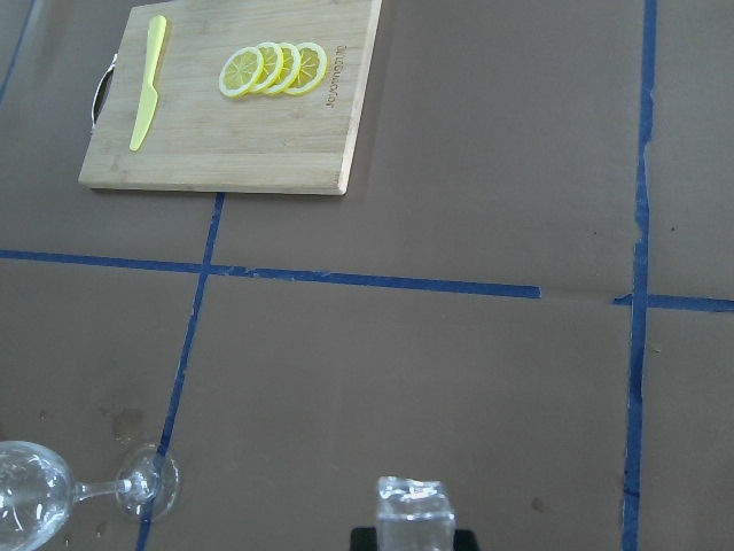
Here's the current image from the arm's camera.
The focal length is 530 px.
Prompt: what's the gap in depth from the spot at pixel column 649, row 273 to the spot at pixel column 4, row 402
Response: 17.4 cm.

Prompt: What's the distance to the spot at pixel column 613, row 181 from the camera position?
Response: 43.0 cm.

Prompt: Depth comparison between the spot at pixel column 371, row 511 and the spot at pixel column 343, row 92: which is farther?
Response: The spot at pixel column 343, row 92.

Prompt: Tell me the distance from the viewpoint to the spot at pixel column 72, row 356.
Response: 56.3 cm.

